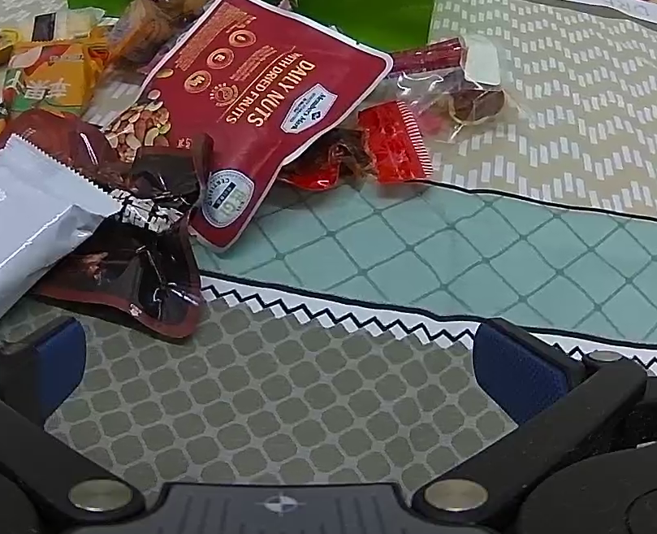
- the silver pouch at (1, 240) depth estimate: 217 mm
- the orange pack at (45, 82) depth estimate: 313 mm
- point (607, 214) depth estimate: 295 mm
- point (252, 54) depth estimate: 301 mm
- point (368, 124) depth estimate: 321 mm
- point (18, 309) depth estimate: 230 mm
